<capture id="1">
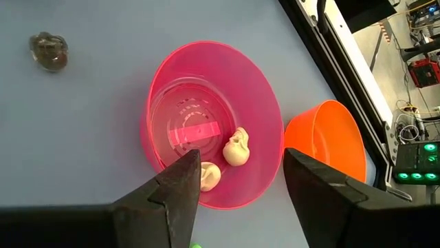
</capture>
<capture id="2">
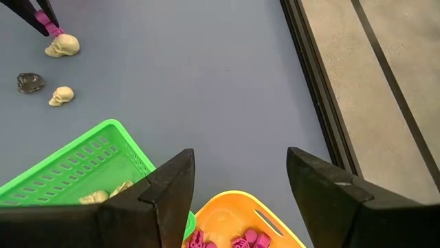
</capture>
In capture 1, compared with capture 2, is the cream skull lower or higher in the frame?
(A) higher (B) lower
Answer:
(B)
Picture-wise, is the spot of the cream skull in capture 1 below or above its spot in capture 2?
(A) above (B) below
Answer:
(B)
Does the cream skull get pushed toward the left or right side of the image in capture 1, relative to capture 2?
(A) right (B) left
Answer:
(A)
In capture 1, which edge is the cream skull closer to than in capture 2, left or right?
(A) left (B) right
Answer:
(B)
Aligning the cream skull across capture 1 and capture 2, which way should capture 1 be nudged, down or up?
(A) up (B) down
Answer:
(A)
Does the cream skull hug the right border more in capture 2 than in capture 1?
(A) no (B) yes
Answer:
(A)
